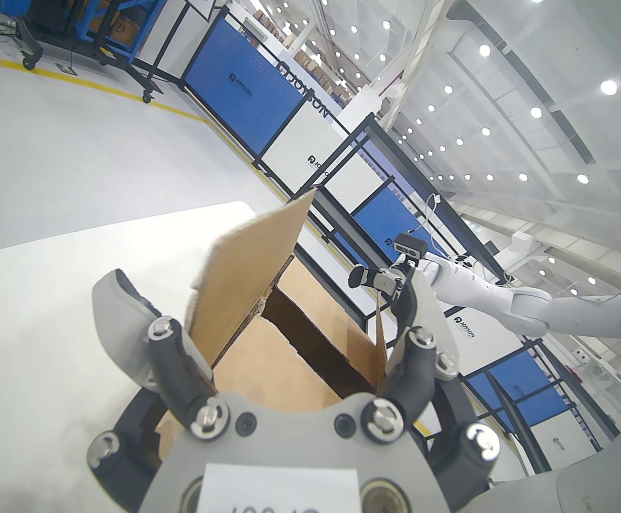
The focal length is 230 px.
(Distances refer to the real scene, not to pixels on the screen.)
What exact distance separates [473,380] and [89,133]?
5288mm

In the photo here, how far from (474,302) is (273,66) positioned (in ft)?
11.045

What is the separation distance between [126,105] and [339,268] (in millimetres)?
2683

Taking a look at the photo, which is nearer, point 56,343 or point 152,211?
point 56,343

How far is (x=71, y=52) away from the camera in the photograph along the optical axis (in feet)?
5.629

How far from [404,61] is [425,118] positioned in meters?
1.828

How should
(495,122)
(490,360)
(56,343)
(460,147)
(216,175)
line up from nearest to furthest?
(56,343) < (216,175) < (490,360) < (495,122) < (460,147)

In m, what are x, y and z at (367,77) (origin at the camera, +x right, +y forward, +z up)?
(1.599, 5.086, 4.139)

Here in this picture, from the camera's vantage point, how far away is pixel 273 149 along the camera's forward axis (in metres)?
3.073

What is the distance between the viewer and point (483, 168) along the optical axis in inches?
205.85

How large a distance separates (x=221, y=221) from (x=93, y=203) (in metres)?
0.938

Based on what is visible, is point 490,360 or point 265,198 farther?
point 490,360

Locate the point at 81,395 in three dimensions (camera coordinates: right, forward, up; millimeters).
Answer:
(-221, 220, -138)

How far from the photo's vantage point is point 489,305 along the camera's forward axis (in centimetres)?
55.8

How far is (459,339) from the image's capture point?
127.52 inches

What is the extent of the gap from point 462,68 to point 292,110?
10.644 ft

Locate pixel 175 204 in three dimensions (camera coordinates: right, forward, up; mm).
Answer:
(-806, 1521, 374)

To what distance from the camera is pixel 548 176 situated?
409.3 centimetres

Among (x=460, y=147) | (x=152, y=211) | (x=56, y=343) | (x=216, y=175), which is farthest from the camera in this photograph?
(x=460, y=147)

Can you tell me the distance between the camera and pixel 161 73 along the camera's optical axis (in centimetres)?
276.3

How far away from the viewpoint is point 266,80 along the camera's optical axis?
280.8 cm

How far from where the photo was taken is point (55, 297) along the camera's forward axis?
9.97 inches

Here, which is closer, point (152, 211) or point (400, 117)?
point (152, 211)
